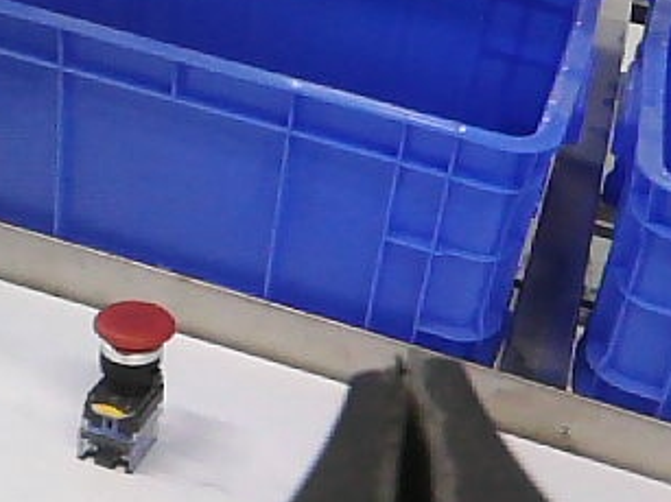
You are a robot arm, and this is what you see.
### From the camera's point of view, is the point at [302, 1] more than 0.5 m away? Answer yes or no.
yes

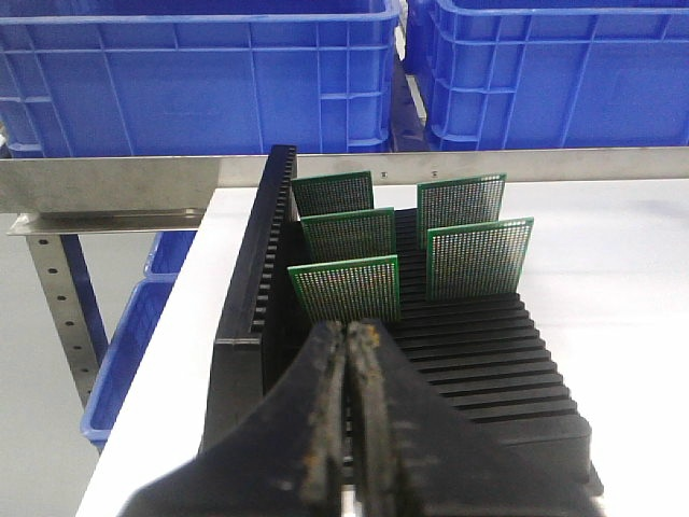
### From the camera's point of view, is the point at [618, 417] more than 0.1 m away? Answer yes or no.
yes

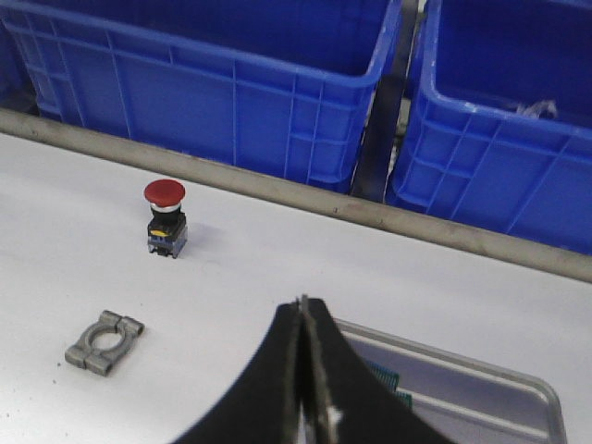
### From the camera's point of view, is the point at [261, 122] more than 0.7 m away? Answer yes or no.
no

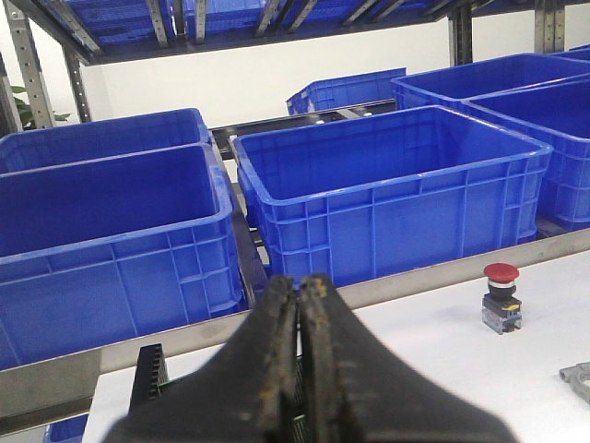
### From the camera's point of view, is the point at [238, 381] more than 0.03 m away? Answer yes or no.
yes

